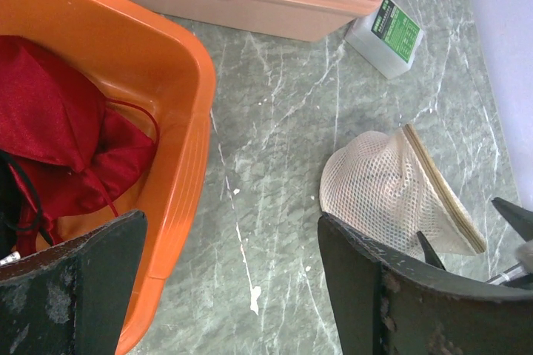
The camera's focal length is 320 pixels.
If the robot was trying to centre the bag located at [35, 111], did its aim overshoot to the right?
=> Yes
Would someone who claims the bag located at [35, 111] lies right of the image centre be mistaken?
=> Yes
